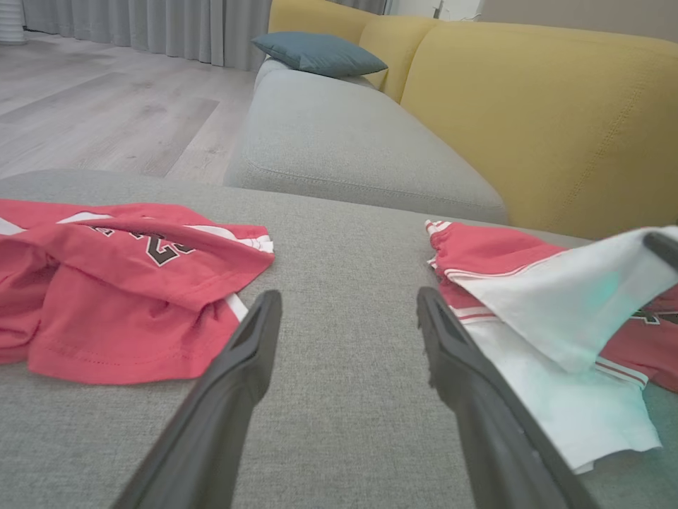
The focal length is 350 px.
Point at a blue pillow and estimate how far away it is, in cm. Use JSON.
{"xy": [316, 54], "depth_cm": 146.3}
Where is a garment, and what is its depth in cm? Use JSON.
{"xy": [87, 290], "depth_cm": 19.2}
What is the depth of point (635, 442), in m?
0.205
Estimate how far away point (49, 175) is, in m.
0.363
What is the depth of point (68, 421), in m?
0.161
